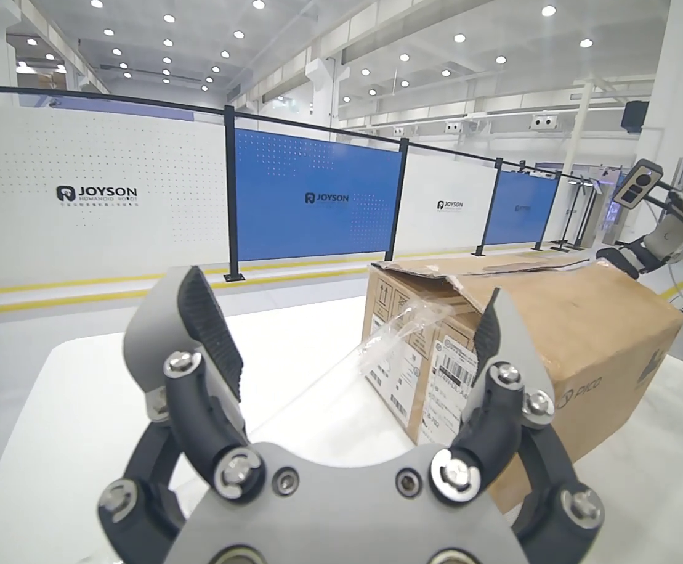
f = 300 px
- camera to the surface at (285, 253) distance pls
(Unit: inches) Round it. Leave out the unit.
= 96
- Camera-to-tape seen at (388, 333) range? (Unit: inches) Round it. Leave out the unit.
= 13
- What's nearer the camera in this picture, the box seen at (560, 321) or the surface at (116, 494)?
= surface at (116, 494)
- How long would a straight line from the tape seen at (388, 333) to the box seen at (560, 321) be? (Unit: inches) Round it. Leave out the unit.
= 6
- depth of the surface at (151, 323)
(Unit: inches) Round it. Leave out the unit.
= 3
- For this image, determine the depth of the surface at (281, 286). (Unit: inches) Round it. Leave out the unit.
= 87
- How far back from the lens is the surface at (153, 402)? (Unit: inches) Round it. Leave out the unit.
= 3
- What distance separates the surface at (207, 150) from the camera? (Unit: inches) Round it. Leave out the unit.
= 74
